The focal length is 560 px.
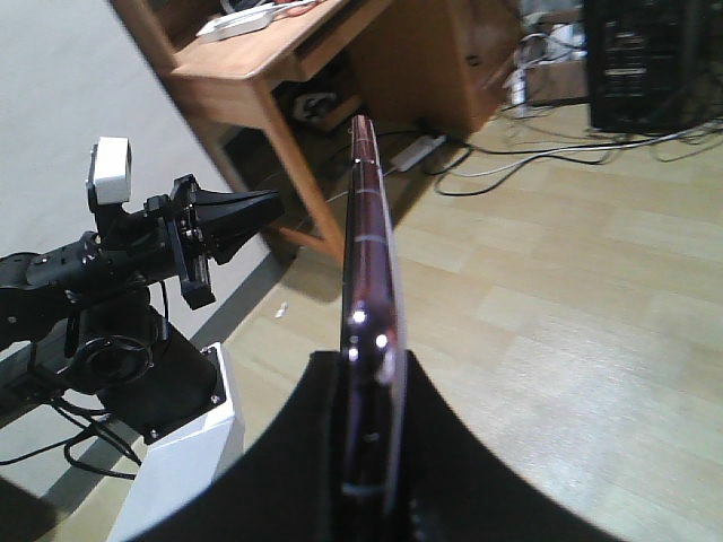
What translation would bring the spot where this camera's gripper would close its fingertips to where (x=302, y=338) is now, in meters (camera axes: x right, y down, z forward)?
(-0.174, 0.224, 1.531)

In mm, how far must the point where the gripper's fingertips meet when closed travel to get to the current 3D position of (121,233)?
383

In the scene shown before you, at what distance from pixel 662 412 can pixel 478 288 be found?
0.55m

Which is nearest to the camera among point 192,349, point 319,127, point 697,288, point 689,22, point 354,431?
point 354,431

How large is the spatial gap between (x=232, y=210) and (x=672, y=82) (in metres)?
1.54

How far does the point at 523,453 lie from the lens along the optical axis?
1216 mm

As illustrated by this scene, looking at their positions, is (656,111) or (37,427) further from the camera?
(656,111)

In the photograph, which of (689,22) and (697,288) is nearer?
(697,288)

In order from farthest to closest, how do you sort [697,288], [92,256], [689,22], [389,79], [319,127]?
[319,127] > [389,79] > [689,22] > [697,288] > [92,256]

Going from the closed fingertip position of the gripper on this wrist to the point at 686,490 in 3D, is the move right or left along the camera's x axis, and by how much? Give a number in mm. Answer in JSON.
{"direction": "right", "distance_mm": 613}

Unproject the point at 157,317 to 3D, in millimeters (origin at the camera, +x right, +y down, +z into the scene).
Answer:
(-185, 60, 510)

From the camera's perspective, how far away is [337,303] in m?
1.70

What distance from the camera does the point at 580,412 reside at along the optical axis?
123.3cm

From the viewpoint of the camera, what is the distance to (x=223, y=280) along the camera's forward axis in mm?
1682

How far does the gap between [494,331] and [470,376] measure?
143mm

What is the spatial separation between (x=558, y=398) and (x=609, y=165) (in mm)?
794

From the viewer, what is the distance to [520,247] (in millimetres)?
1610

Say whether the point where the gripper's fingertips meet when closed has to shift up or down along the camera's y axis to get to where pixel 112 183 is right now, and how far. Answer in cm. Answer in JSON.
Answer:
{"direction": "up", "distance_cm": 8.2}

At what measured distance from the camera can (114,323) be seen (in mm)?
461

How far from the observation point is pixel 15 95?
1.15 meters

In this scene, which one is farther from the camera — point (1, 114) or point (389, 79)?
point (389, 79)

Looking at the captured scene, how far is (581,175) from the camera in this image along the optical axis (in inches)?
67.50

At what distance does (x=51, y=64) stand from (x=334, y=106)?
1.28 meters

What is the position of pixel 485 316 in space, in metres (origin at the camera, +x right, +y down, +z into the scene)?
(0.332, 0.172, 1.492)

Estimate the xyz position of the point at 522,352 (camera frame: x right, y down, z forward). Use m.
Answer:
(0.399, 0.249, 1.382)

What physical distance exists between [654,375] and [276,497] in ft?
4.45

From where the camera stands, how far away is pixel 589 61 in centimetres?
164.1
